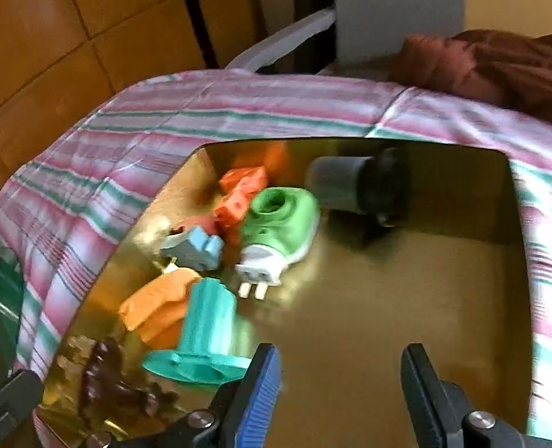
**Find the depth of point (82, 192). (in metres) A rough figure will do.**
0.47 meters

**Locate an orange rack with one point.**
not in view

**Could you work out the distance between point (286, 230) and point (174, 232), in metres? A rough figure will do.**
0.12 meters

